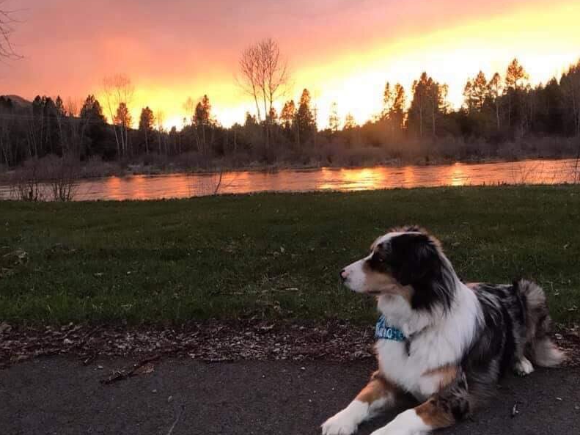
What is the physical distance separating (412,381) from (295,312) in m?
2.68

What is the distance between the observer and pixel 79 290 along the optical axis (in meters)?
8.15

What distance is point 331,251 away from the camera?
1031 centimetres

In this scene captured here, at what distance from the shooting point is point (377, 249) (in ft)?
13.6

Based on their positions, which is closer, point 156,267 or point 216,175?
point 156,267

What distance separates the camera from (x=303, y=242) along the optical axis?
446 inches

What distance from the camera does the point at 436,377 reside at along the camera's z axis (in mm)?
3839

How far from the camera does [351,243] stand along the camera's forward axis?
10989 mm

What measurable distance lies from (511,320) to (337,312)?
7.40 feet

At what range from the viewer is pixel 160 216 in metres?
17.6

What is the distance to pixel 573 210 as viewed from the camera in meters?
12.8

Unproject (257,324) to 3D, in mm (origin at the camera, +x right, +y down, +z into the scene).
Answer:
(-409, 1333, 6143)

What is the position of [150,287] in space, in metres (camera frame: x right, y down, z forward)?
(-2.33, 1.16, 8.28)

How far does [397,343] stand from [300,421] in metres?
0.99

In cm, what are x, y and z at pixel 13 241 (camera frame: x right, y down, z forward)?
(-743, 65, 1340)

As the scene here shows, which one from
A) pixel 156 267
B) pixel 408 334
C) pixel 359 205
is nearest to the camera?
pixel 408 334

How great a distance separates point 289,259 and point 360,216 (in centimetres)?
487

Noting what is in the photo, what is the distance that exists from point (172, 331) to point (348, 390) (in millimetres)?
2614

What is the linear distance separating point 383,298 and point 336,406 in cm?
97

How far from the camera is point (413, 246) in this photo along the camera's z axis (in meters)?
3.99

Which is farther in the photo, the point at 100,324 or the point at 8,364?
the point at 100,324

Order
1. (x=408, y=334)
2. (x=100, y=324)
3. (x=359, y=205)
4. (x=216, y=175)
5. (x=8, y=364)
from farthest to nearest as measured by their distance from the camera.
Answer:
1. (x=216, y=175)
2. (x=359, y=205)
3. (x=100, y=324)
4. (x=8, y=364)
5. (x=408, y=334)
